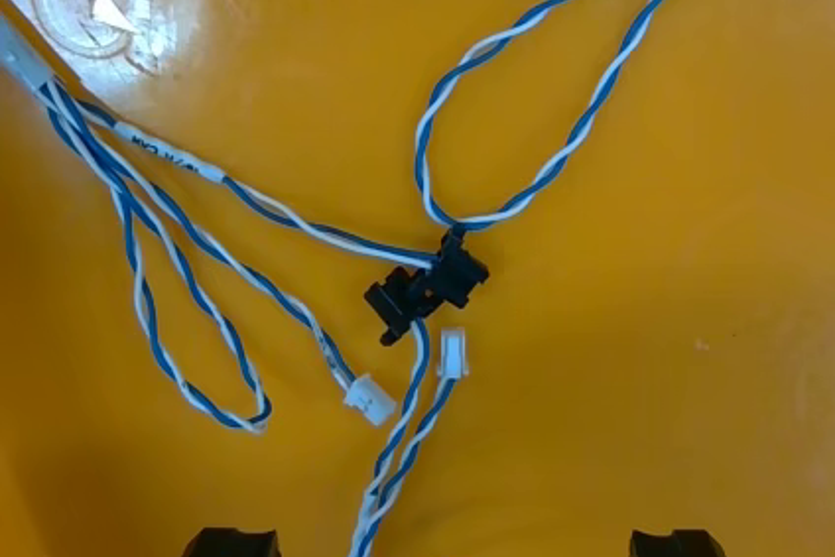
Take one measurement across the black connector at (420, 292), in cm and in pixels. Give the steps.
Actual size: about 1.9 cm
Endpoints: (382, 320), (471, 257)
Size in pixels = sqrt((471 - 382)^2 + (320 - 257)^2) = 109 px
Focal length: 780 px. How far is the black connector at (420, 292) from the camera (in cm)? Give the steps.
Depth = focal length * actual size / size in pixels = 780 * 1.9 / 109 = 13.6 cm
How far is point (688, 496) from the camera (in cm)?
15.3
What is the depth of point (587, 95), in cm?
13.6
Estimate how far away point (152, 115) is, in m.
0.135
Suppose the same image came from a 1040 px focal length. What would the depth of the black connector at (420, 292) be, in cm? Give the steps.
Depth = focal length * actual size / size in pixels = 1040 * 1.9 / 109 = 18.1 cm
